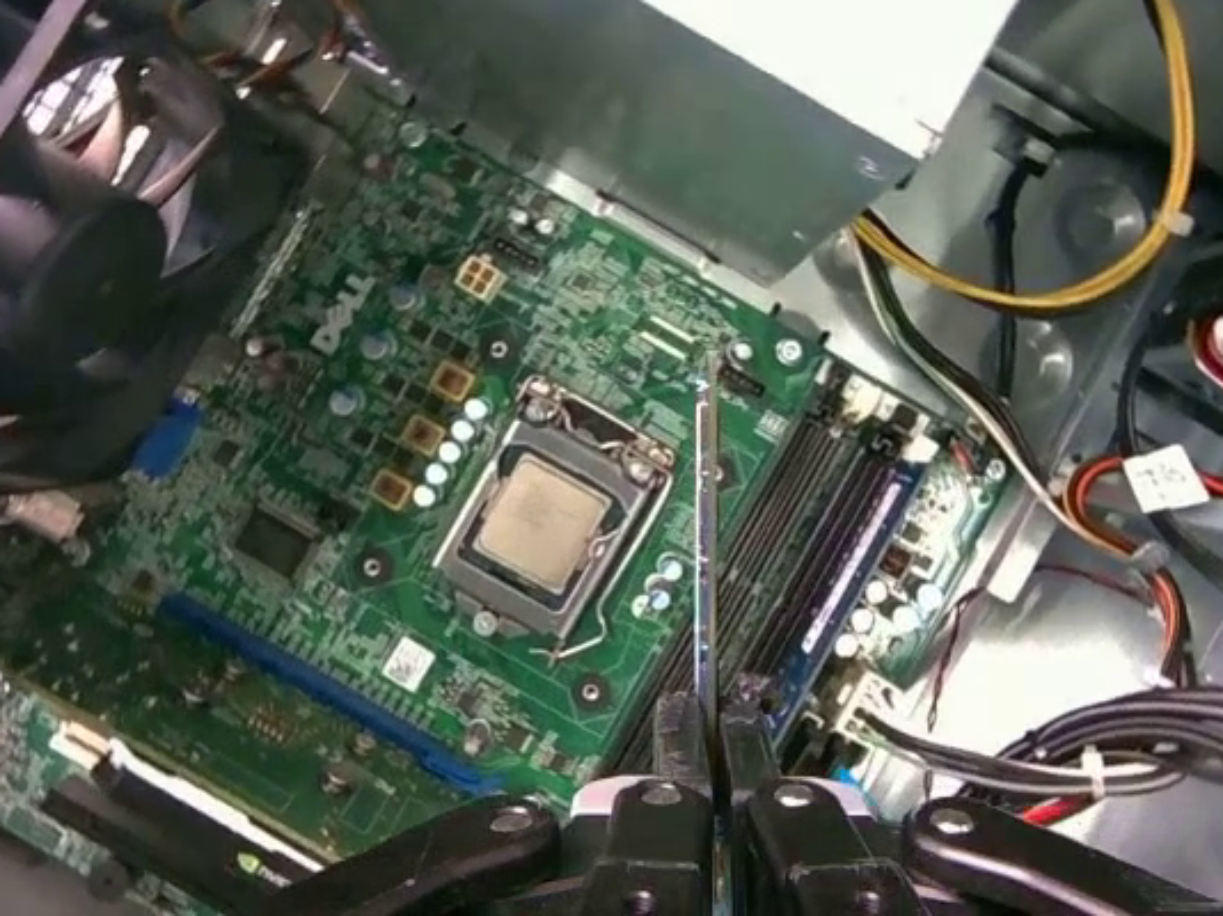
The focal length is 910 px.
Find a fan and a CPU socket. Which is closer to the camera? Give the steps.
Fan: pixel (90, 250), depth ≈ 16.6 cm
CPU socket: pixel (562, 504), depth ≈ 26.7 cm
Comparison: 16.6 < 26.7
Answer: fan
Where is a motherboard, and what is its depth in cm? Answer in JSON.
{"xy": [374, 594], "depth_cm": 27.1}
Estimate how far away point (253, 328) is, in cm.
27.3
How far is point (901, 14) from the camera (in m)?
0.136
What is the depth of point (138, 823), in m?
0.258
